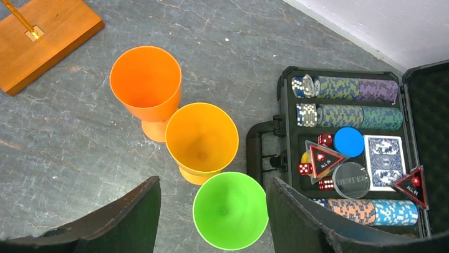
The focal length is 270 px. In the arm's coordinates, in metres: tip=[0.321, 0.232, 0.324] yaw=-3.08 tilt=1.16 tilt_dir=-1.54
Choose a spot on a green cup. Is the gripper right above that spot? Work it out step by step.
Green cup: pixel (229, 208)
Spot straight below the gripper: (204, 203)
Gap right in the picture ~ 0.034 m
Gap up in the picture ~ -0.002 m
Picture right, in the arm's axes = (cos(yaw), sin(yaw)) = (cos(-3.08), sin(-3.08)) = (-0.998, -0.062)
Picture up, in the arm's axes = (-sin(yaw), cos(yaw)) = (0.062, -0.998)
Move = gap right * picture right + gap up * picture up = 0.034 * (-0.998, -0.062) + (-0.002) * (0.062, -0.998) = (-0.034, 0.000) m
New position = tip + move = (0.321, 0.232) + (-0.034, 0.000) = (0.287, 0.232) m
Distance to move = sqrt((-0.034)**2 + 0.000**2) = 0.034 m
Lined up (within 0.02 m)? 0.034 >= 0.02, so no
